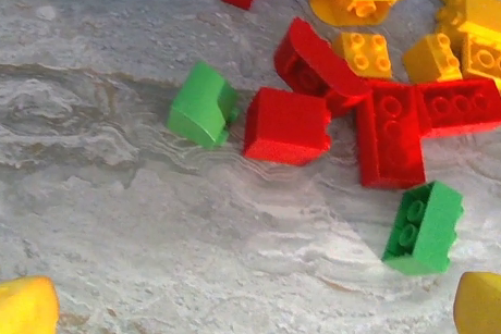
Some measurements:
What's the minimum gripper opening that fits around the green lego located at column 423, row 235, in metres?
approx. 0.037m
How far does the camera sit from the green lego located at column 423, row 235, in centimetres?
approx. 22.7cm
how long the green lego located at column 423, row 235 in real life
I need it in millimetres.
approx. 55mm
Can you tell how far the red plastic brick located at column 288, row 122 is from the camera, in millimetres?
approx. 229mm
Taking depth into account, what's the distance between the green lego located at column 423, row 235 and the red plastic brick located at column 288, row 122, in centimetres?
approx. 9.4cm
